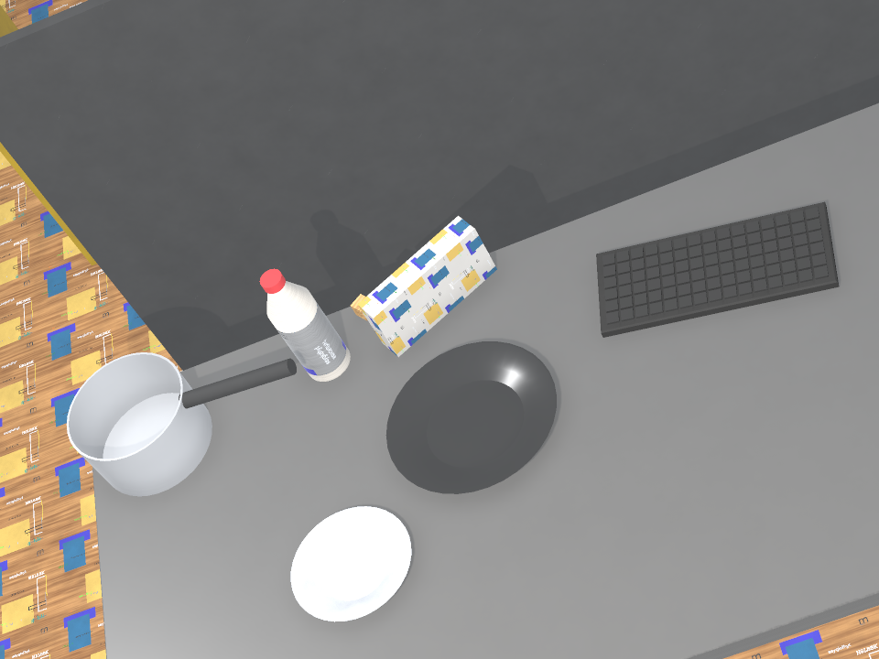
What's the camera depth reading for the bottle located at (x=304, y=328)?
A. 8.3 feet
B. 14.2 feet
A
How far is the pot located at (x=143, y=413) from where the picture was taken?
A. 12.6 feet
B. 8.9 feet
B
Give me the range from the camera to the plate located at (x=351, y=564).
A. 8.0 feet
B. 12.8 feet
A
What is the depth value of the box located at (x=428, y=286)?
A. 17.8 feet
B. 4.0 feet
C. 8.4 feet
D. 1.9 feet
C
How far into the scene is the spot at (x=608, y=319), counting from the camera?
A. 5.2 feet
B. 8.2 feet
B
